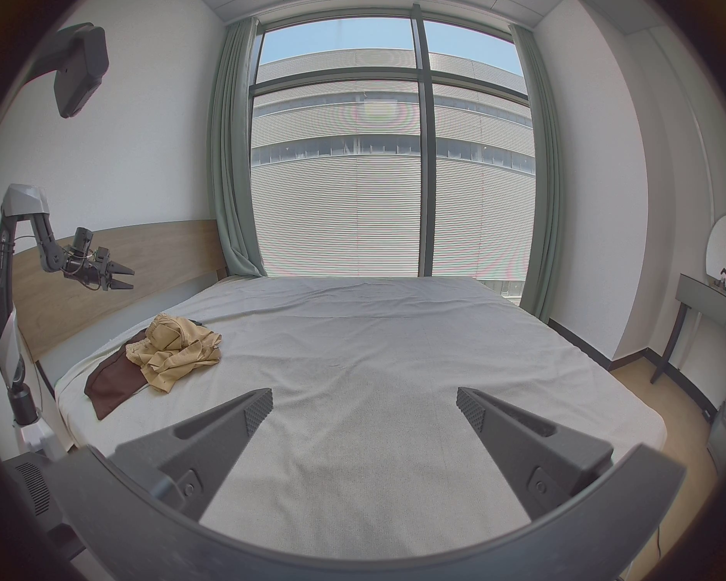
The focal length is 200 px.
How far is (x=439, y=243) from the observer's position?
141.8 cm

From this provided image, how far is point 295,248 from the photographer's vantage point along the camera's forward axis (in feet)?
4.92

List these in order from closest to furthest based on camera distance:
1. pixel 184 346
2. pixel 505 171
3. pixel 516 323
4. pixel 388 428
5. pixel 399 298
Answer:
pixel 388 428 → pixel 184 346 → pixel 516 323 → pixel 399 298 → pixel 505 171

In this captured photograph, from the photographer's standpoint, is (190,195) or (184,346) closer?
(184,346)

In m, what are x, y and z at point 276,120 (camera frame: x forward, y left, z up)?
(1.209, 0.682, 1.340)

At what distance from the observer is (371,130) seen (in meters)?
1.27

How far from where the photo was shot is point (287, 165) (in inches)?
51.87

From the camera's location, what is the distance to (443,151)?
1219 mm

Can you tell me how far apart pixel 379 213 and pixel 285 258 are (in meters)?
0.81

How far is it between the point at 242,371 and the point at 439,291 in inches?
40.86

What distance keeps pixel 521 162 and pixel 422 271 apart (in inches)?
49.73

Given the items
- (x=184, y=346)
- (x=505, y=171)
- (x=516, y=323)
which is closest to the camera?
(x=184, y=346)

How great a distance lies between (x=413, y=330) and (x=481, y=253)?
112.5 cm

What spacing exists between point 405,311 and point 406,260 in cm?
79.5

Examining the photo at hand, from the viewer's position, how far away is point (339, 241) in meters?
1.50

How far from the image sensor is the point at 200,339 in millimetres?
538

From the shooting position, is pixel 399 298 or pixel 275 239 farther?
pixel 275 239

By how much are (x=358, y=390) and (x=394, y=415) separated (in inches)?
4.22

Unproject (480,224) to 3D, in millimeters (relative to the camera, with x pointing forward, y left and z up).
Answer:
(1358, -900, 508)

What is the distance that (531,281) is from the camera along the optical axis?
133.3cm

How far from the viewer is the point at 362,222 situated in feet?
4.82

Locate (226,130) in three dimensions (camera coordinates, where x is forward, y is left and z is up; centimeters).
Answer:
(105.5, 102.2, 119.2)

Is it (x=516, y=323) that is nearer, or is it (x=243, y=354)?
(x=243, y=354)
